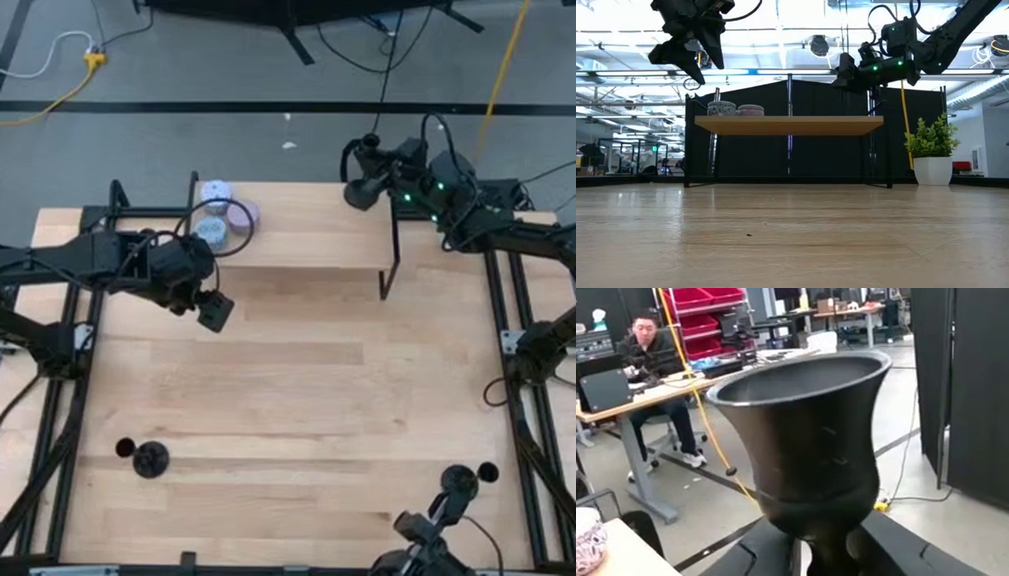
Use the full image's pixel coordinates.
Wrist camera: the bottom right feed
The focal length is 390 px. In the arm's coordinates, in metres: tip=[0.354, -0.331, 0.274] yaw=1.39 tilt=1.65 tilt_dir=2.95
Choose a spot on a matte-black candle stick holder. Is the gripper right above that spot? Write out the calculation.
Matte-black candle stick holder: pixel (802, 441)
Where the gripper would land: (816, 508)
Error right in the picture ~ -0.002 m
Error up in the picture ~ -0.035 m (measured parallel to the ground, though from here the point appears above the landing spot)
Picture right, in the arm's axes = (cos(yaw), sin(yaw)) = (cos(1.39), sin(1.39)) = (0.180, 0.984)
Picture up, in the arm's axes = (-sin(yaw), cos(yaw)) = (-0.984, 0.180)
Move = error right * picture right + error up * picture up = -0.002 * (0.180, 0.984) + (-0.035) * (-0.984, 0.180) = (0.034, -0.008) m
New position = tip + move = (0.354, -0.331) + (0.034, -0.008) = (0.388, -0.339) m
Length of the move = sqrt(0.034**2 + (-0.008)**2) = 0.035 m
Lined up (within 0.02 m)? 0.035 >= 0.02, so no
